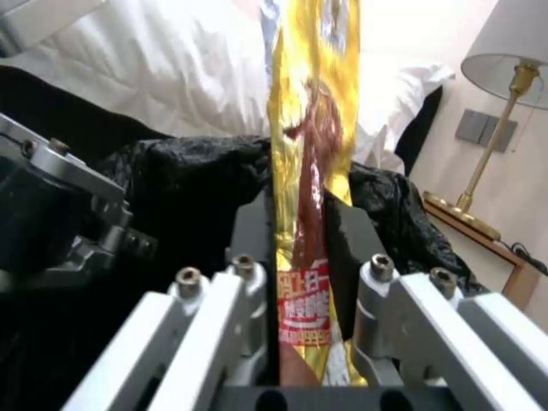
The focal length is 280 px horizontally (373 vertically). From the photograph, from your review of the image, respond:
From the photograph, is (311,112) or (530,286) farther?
(530,286)

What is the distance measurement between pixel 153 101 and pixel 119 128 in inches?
2.88

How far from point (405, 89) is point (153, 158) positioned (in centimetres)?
117.6

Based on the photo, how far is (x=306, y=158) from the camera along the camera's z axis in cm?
11.3

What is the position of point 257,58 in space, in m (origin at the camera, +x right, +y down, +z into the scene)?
(-0.040, -0.245, 0.612)

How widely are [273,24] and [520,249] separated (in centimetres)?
114.5

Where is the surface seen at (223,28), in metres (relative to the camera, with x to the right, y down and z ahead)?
(-0.103, -0.267, 0.554)

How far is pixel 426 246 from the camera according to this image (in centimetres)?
16.9

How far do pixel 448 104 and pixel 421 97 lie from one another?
13.1 centimetres

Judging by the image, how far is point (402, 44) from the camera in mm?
1316

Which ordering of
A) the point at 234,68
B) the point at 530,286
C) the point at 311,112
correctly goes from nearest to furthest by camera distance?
the point at 311,112
the point at 234,68
the point at 530,286

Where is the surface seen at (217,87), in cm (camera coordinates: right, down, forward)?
(-11.5, -17.9, 55.6)

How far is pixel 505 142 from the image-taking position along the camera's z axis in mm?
1018

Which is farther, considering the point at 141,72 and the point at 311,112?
the point at 141,72

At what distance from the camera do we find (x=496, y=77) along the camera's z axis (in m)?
0.889

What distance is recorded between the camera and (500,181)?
101.4 cm

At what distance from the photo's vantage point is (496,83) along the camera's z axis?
0.902 meters

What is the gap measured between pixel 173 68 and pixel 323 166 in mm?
464

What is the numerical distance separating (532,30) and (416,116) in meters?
0.478

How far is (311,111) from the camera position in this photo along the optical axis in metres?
0.117

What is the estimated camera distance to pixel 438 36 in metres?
1.209

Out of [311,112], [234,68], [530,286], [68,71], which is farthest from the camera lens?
[530,286]

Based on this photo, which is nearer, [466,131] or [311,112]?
[311,112]
